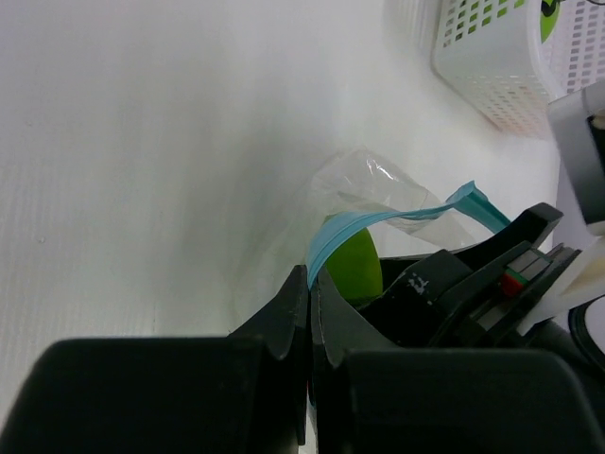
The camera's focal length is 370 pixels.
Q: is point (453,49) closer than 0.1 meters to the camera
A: No.
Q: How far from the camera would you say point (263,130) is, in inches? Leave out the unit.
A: 9.2
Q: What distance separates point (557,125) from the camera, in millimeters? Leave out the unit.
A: 94
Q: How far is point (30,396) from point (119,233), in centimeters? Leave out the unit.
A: 16.7
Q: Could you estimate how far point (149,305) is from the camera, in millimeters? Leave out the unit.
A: 194
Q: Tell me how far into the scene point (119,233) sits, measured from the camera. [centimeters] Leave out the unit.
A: 18.3
